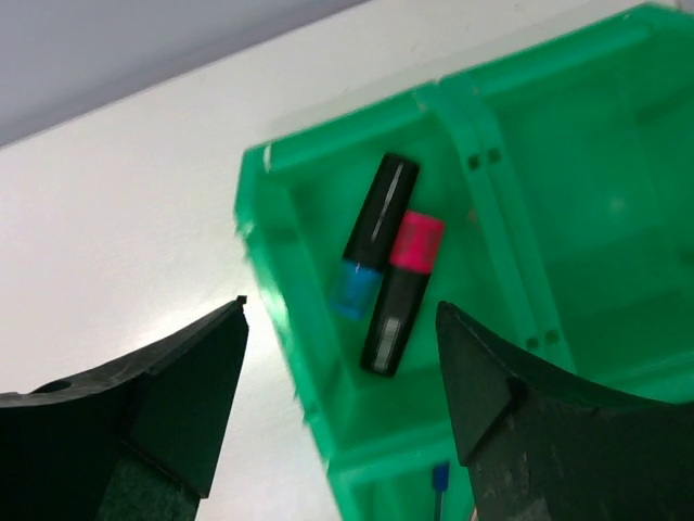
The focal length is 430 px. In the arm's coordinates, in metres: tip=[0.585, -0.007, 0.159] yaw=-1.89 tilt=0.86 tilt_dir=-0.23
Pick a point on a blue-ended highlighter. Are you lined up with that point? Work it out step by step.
Blue-ended highlighter: pixel (374, 232)
Where the gripper would land if lowered vertically: (367, 286)
Error right in the image ≈ 0.004 m
Error up in the image ≈ 0.033 m
Image right, in the arm's axes = (cos(yaw), sin(yaw)) = (cos(-1.89), sin(-1.89)) = (-0.314, -0.949)
Image up, in the arm's axes = (-sin(yaw), cos(yaw)) = (0.949, -0.314)
Move = error right × image right + error up × image up = 0.004 × (-0.314, -0.949) + 0.033 × (0.949, -0.314) = (0.030, -0.014) m
Target = tip + move = (0.585, -0.007) + (0.030, -0.014) = (0.615, -0.021) m
Length of the move = √(0.030² + (-0.014)²) = 0.033 m
Lined up (within 0.02 m)? 0.033 ≥ 0.02, so no
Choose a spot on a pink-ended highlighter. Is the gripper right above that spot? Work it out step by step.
Pink-ended highlighter: pixel (408, 271)
Where the gripper would land if lowered vertically: (367, 286)
Error right in the image ≈ 0.024 m
Error up in the image ≈ 0.009 m
Image right, in the arm's axes = (cos(yaw), sin(yaw)) = (cos(-1.89), sin(-1.89)) = (-0.314, -0.949)
Image up, in the arm's axes = (-sin(yaw), cos(yaw)) = (0.949, -0.314)
Move = error right × image right + error up × image up = 0.024 × (-0.314, -0.949) + 0.009 × (0.949, -0.314) = (0.001, -0.026) m
Target = tip + move = (0.585, -0.007) + (0.001, -0.026) = (0.586, -0.033) m
Length of the move = √(0.001² + (-0.026)²) = 0.026 m
Lined up (within 0.02 m)? 0.026 ≥ 0.02, so no
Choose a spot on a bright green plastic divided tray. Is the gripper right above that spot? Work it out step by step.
Bright green plastic divided tray: pixel (553, 149)
Where the gripper would land if lowered vertically: (367, 286)
Error right in the image ≈ 0.112 m
Error up in the image ≈ 0.084 m
Image right, in the arm's axes = (cos(yaw), sin(yaw)) = (cos(-1.89), sin(-1.89)) = (-0.314, -0.949)
Image up, in the arm's axes = (-sin(yaw), cos(yaw)) = (0.949, -0.314)
Move = error right × image right + error up × image up = 0.112 × (-0.314, -0.949) + 0.084 × (0.949, -0.314) = (0.045, -0.133) m
Target = tip + move = (0.585, -0.007) + (0.045, -0.133) = (0.630, -0.140) m
Length of the move = √(0.045² + (-0.133)²) = 0.140 m
Lined up (within 0.02 m)? 0.140 ≥ 0.02, so no
